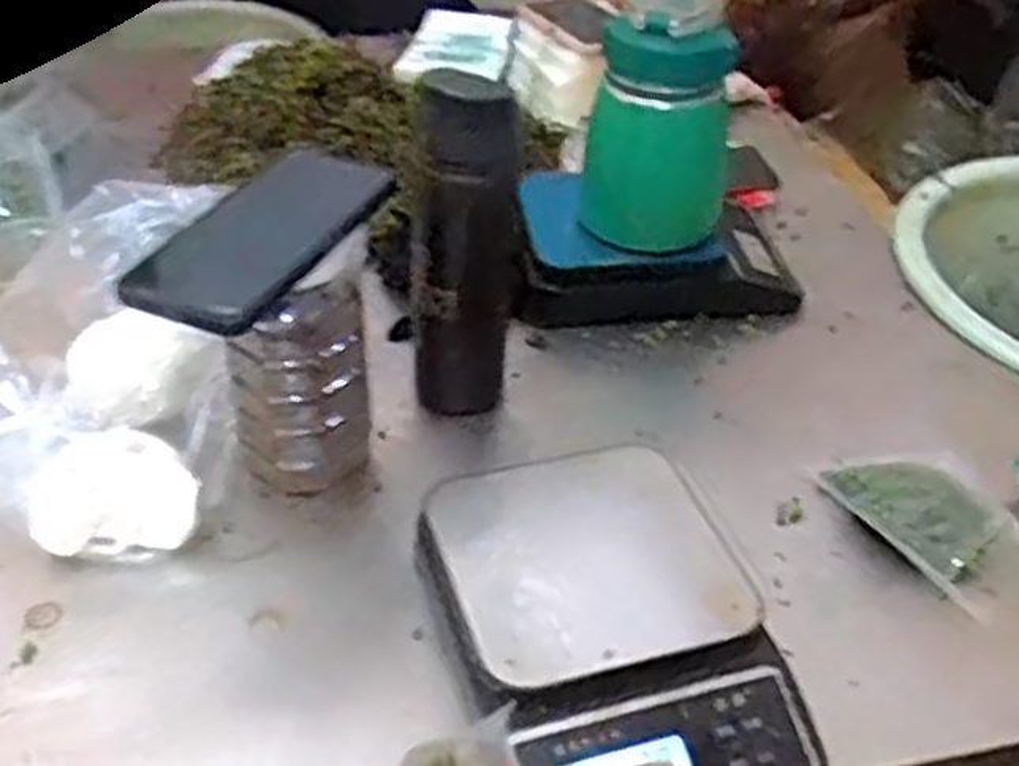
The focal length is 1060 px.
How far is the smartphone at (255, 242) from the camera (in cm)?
56.0
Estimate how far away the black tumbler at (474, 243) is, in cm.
67.4
